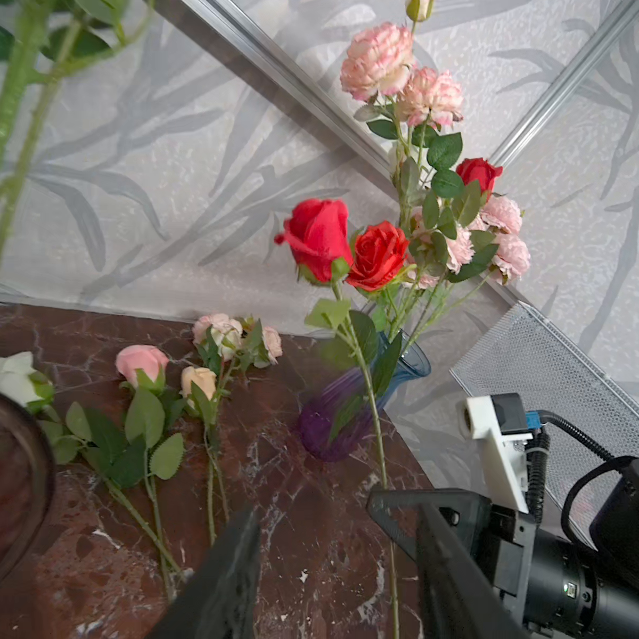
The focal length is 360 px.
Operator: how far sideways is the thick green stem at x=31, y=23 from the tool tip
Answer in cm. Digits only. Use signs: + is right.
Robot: -12.1
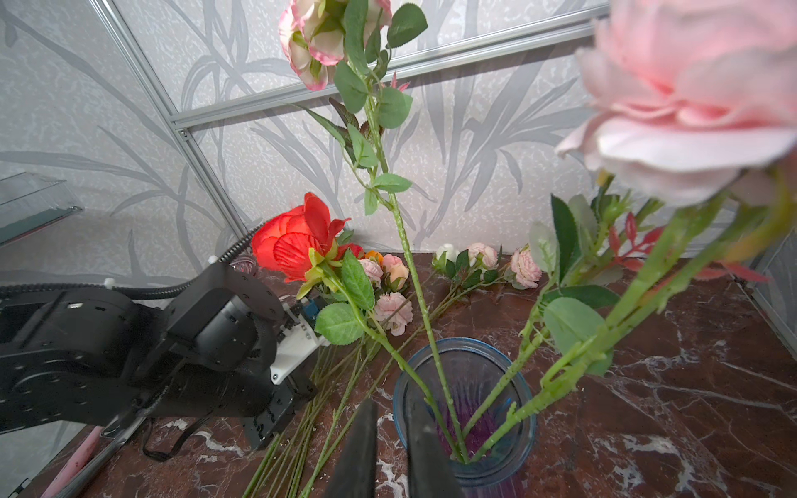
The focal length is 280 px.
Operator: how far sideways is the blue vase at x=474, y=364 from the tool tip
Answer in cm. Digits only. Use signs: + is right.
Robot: 7.6
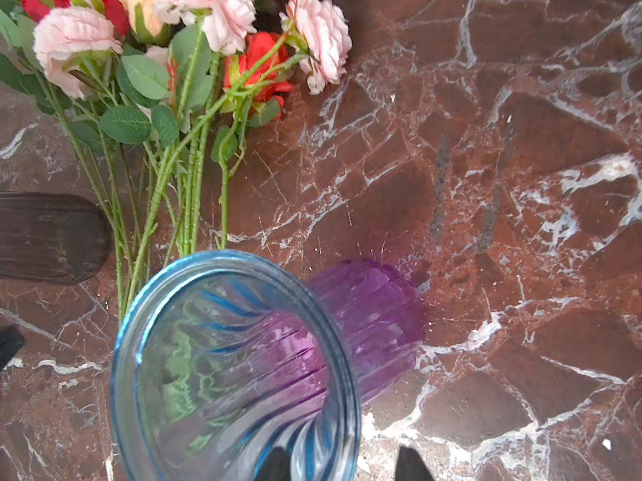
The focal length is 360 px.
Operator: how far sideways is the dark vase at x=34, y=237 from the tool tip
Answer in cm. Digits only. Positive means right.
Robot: -30.7
